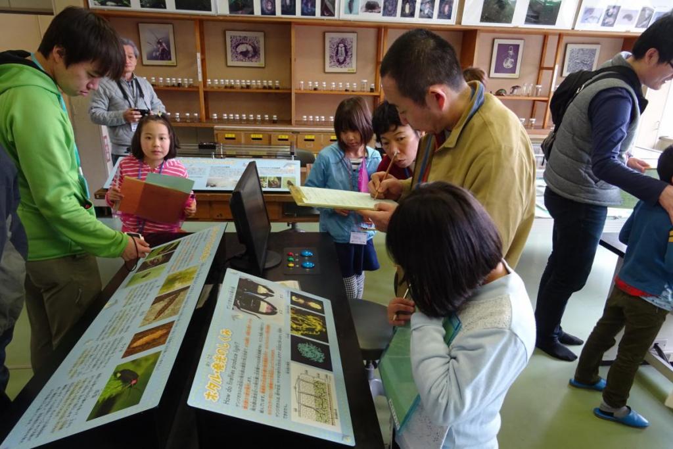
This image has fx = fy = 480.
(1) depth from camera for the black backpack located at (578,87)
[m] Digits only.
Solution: 1.952
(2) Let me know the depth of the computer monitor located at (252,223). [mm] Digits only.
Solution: 1371
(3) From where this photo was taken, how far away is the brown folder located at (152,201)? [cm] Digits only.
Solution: 169.1
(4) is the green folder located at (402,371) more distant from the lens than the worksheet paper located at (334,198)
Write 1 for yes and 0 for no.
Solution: 0
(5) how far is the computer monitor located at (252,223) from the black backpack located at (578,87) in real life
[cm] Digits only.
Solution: 145.8
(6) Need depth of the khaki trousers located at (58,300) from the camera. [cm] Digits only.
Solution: 150.4
